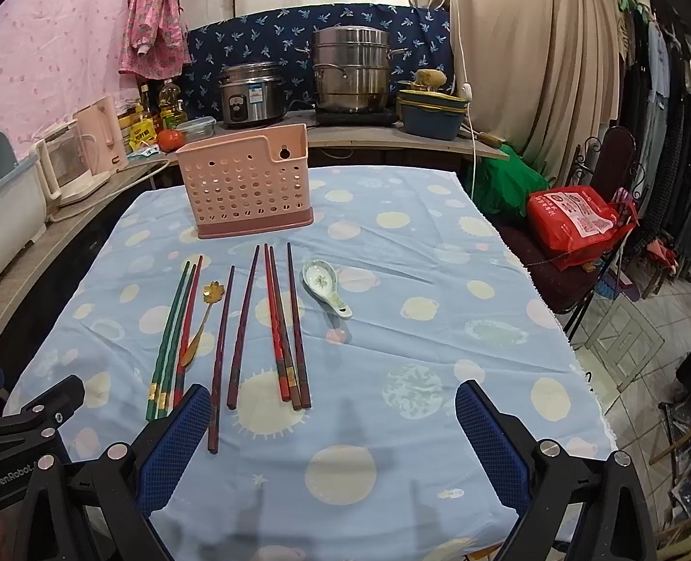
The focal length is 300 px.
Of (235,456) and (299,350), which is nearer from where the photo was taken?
(235,456)

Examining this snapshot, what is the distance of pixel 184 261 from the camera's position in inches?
15.42

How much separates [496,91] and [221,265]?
128.5 cm

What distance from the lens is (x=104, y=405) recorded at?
0.686ft

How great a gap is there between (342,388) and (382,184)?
44.9 cm

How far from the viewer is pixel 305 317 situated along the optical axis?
0.998 ft

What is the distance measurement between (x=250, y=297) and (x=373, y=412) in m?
0.19

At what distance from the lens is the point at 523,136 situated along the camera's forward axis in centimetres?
111.4

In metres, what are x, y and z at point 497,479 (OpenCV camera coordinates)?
(0.049, 0.061, 0.070)

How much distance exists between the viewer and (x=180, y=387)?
0.765 ft

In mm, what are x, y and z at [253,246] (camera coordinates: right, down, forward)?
(-130, -49, 411)

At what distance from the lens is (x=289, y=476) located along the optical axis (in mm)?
181

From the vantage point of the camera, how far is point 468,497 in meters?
0.16

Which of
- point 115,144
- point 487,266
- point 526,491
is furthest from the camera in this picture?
point 115,144

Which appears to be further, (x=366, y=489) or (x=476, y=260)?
(x=476, y=260)

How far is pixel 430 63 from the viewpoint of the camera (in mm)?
994

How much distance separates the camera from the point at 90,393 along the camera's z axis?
0.709 ft

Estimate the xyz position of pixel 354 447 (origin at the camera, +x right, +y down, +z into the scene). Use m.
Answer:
(0.008, 0.124, 0.201)

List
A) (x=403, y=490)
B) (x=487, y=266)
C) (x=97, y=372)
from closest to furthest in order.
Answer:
(x=403, y=490)
(x=97, y=372)
(x=487, y=266)

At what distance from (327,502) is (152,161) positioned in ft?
2.87

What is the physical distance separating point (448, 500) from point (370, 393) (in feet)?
0.36

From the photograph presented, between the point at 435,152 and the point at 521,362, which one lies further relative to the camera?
the point at 435,152

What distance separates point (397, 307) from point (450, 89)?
1.19m
